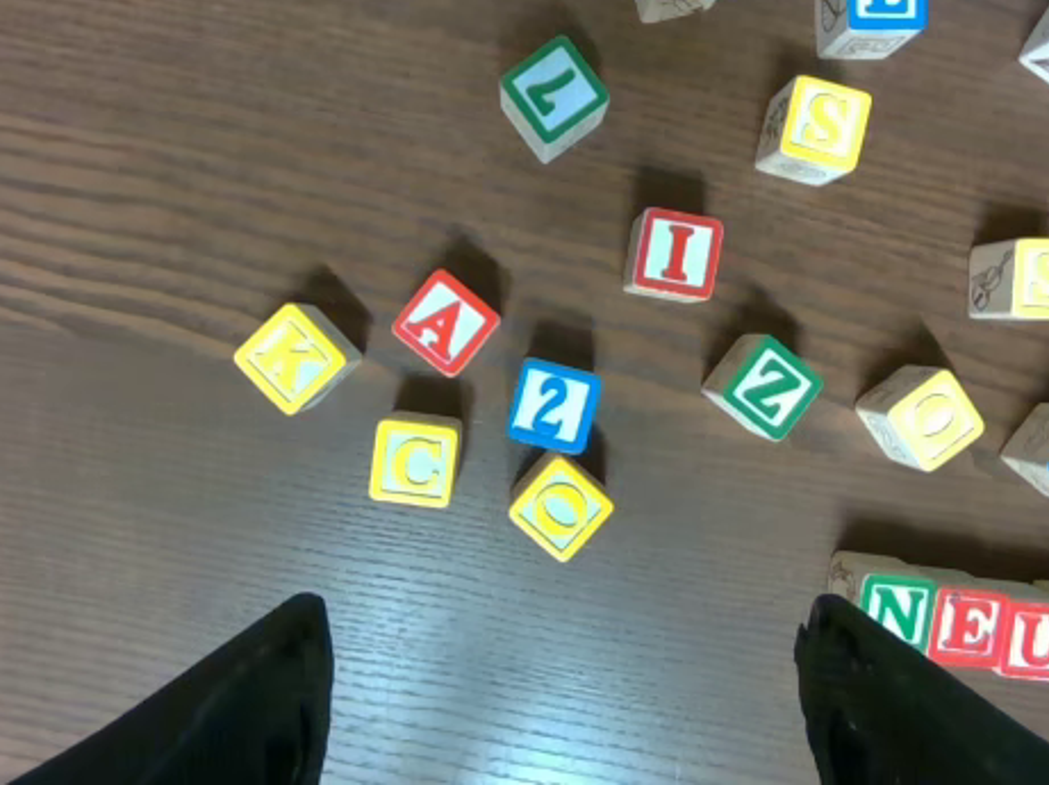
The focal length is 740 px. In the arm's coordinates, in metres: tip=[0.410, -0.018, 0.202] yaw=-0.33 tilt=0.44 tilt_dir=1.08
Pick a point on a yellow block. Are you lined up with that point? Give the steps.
Yellow block: at (563, 508)
Spot straight below the gripper: (518, 445)
Error right in the picture ~ 0.016 m
Error up in the picture ~ -0.020 m
Picture right, in the arm's axes = (cos(yaw), sin(yaw)) = (cos(-0.33), sin(-0.33)) = (0.946, -0.324)
Picture up, in the arm's axes = (-sin(yaw), cos(yaw)) = (0.324, 0.946)
Move = error right * picture right + error up * picture up = 0.016 * (0.946, -0.324) + (-0.020) * (0.324, 0.946) = (0.009, -0.024) m
Target = tip + move = (0.410, -0.018) + (0.009, -0.024) = (0.419, -0.042) m
Length of the move = sqrt(0.009**2 + (-0.024)**2) = 0.026 m
Lined up (within 0.02 m)? 0.026 >= 0.02, so no
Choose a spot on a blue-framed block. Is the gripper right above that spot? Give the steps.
Blue-framed block: at (542, 435)
Spot straight below the gripper: (518, 445)
Error right in the picture ~ 0.008 m
Error up in the picture ~ 0.007 m
Picture right, in the arm's axes = (cos(yaw), sin(yaw)) = (cos(-0.33), sin(-0.33)) = (0.946, -0.324)
Picture up, in the arm's axes = (-sin(yaw), cos(yaw)) = (0.324, 0.946)
Move = error right * picture right + error up * picture up = 0.008 * (0.946, -0.324) + 0.007 * (0.324, 0.946) = (0.010, 0.004) m
Target = tip + move = (0.410, -0.018) + (0.010, 0.004) = (0.420, -0.014) m
Length of the move = sqrt(0.010**2 + 0.004**2) = 0.011 m
Lined up (within 0.02 m)? 0.011 < 0.02, so yes
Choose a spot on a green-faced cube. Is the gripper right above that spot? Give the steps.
Green-faced cube: at (551, 92)
Spot straight below the gripper: (518, 445)
Error right in the picture ~ 0.010 m
Error up in the picture ~ 0.132 m
Picture right, in the arm's axes = (cos(yaw), sin(yaw)) = (cos(-0.33), sin(-0.33)) = (0.946, -0.324)
Picture up, in the arm's axes = (-sin(yaw), cos(yaw)) = (0.324, 0.946)
Move = error right * picture right + error up * picture up = 0.010 * (0.946, -0.324) + 0.132 * (0.324, 0.946) = (0.052, 0.122) m
Target = tip + move = (0.410, -0.018) + (0.052, 0.122) = (0.462, 0.104) m
Length of the move = sqrt(0.052**2 + 0.122**2) = 0.133 m
Lined up (within 0.02 m)? 0.133 >= 0.02, so no
